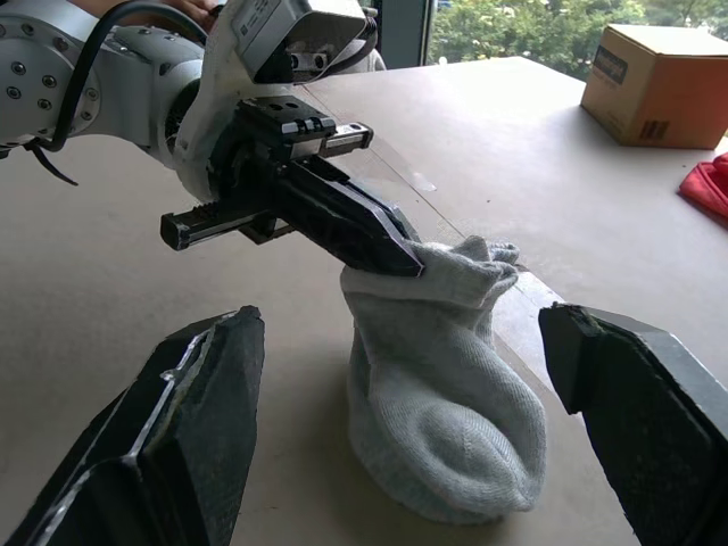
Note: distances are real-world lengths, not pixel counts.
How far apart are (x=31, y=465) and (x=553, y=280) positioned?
29.7 cm

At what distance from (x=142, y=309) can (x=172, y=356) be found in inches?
8.50

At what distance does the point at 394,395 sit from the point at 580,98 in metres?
0.553

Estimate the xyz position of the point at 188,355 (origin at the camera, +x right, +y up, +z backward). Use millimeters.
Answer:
(-30, -14, -74)

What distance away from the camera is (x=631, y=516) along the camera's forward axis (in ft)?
0.240

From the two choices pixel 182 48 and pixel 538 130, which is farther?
pixel 538 130

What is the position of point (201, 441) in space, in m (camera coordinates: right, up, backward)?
(-0.024, -0.025, -0.065)

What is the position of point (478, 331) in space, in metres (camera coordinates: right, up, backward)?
(0.051, -0.027, -0.202)

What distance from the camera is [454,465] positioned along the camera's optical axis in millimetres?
174

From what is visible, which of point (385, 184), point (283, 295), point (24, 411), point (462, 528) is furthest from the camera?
point (385, 184)

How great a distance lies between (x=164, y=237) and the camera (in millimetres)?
177

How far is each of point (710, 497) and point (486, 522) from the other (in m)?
0.129

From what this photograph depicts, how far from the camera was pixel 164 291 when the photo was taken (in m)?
0.276

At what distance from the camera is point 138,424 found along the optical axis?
0.060 metres

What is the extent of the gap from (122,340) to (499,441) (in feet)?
0.666

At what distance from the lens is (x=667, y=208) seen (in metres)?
0.368

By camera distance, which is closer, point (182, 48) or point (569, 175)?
point (182, 48)

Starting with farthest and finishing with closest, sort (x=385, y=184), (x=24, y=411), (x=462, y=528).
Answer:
(x=385, y=184) > (x=24, y=411) > (x=462, y=528)

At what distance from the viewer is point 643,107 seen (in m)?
0.450

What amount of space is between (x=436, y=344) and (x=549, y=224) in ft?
0.653

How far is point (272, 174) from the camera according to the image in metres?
0.191

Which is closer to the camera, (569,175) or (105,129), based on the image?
(105,129)

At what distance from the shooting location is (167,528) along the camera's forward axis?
6.0cm
